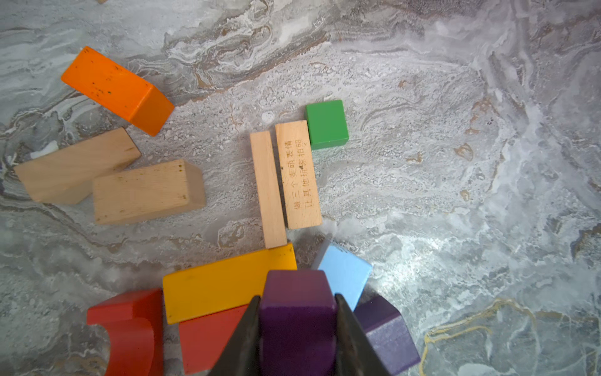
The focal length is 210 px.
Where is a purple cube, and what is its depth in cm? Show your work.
Location: (299, 308)
Opposite edges: (260, 322), (336, 322)
Size in pixels = 336 - 260 = 76 px
Physical size: about 2.9 cm
Distance = focal length * physical size / size in pixels = 210 * 2.9 / 76 = 8.0 cm
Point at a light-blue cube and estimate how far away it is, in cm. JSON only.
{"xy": [347, 269], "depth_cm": 13.1}
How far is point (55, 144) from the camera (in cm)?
16.8
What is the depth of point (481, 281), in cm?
16.2
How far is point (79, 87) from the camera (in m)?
0.146
